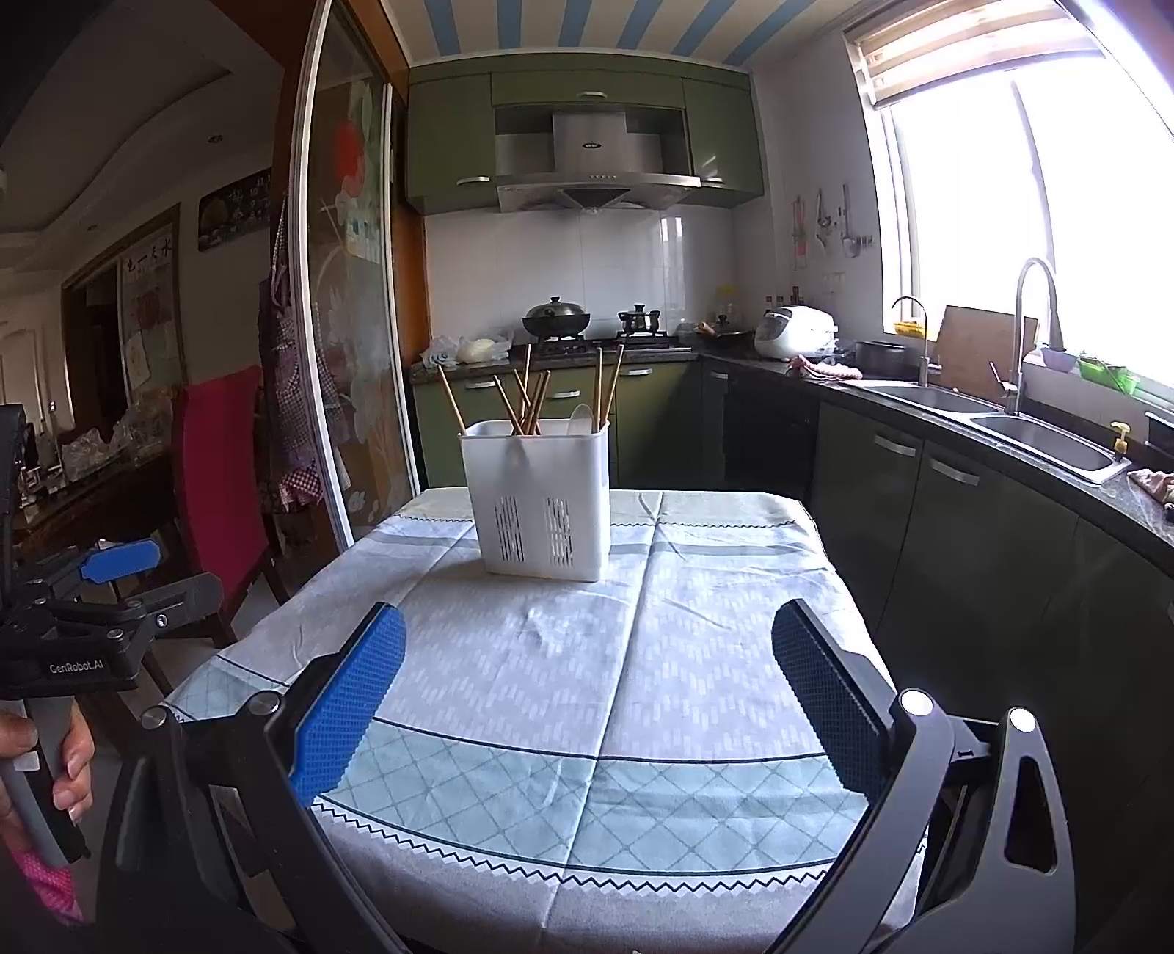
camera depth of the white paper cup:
No white paper cup in this image.
white slotted utensil holder in view:
Yes.
red-covered chair in view:
Yes.
